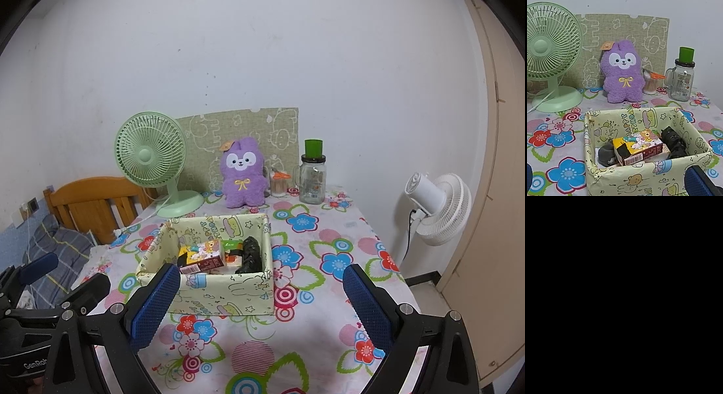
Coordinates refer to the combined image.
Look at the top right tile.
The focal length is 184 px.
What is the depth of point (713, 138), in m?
0.425
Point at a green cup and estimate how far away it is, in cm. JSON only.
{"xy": [686, 55], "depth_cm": 54.7}
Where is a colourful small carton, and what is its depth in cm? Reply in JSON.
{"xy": [640, 149], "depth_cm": 28.3}
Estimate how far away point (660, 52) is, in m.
0.666
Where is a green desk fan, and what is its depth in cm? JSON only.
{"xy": [542, 52], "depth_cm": 41.6}
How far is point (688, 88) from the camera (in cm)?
58.8
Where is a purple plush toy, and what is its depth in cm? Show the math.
Position in the image: (624, 73)
Endpoints: (603, 74), (641, 69)
Span in the image = √((641 − 603)² + (74 − 69)²) = 38 px
True span ≈ 12.5 cm
Depth = focal length × true span / span in the image = 184 × 12.5 / 38 = 60.5 cm
